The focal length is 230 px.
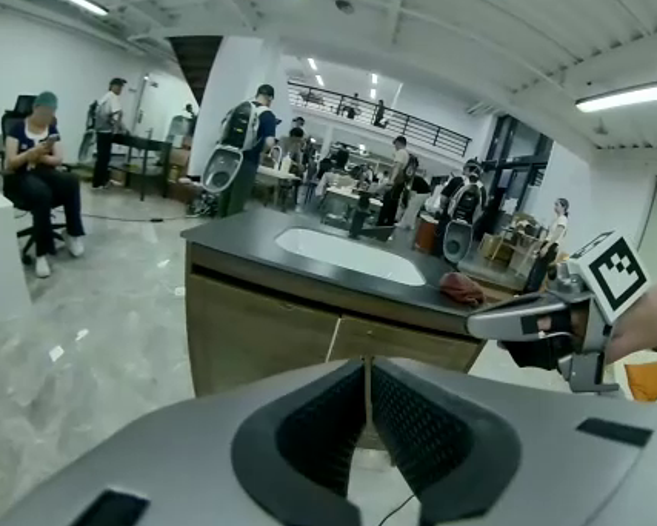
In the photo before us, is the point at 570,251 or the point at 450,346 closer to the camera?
the point at 450,346

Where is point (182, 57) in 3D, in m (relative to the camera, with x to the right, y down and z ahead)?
(-2.774, -3.551, 3.007)

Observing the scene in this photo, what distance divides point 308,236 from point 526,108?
3664mm

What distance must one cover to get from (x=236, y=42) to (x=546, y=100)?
4.379 m

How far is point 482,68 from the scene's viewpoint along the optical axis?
6.232ft

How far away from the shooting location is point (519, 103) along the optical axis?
2.104 metres

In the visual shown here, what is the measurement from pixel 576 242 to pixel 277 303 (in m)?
4.467

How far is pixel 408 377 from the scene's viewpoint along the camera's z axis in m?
0.086

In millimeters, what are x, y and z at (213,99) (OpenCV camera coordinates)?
(-1738, -2297, 2794)

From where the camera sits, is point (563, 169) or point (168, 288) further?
point (563, 169)

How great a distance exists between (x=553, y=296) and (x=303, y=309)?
46.5 cm

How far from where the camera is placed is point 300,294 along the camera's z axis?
52.1cm

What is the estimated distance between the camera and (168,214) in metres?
2.657

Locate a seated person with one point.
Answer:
(39, 169)

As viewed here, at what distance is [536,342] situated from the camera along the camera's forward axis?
0.175 m

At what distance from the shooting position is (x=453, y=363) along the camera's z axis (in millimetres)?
556

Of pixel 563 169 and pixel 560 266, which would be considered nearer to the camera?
pixel 560 266

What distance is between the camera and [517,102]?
2.102m
